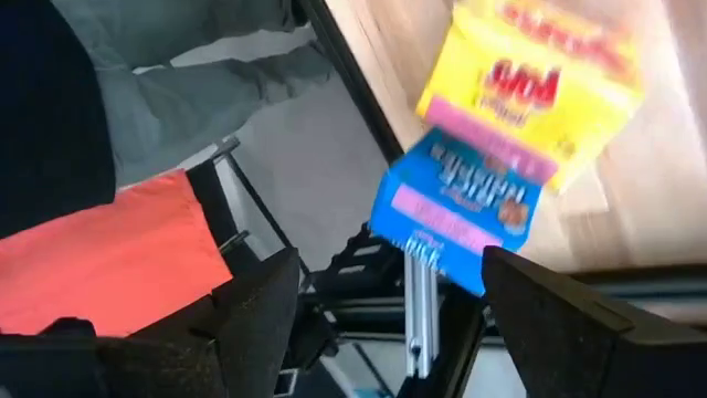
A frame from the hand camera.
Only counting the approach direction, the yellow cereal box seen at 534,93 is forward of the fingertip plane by 31 millimeters.
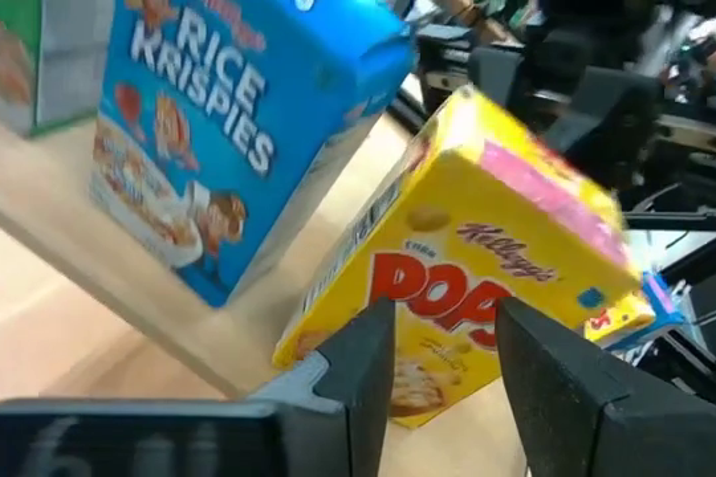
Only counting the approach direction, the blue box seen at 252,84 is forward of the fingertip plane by 30 millimeters.
